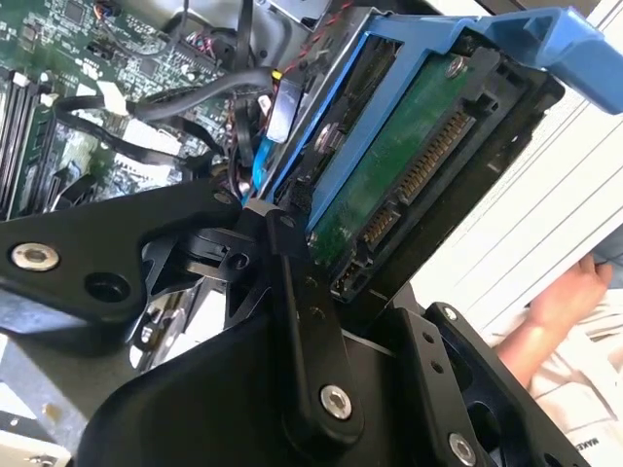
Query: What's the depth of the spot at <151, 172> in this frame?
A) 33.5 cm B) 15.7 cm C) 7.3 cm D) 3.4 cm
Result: A
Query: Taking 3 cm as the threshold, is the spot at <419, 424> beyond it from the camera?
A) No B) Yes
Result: B
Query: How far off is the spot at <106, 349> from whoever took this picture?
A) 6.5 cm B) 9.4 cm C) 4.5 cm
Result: A
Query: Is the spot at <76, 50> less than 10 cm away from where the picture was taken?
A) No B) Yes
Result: A
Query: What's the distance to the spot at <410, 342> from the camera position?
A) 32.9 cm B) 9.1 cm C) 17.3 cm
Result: B
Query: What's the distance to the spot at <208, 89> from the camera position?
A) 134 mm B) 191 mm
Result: A
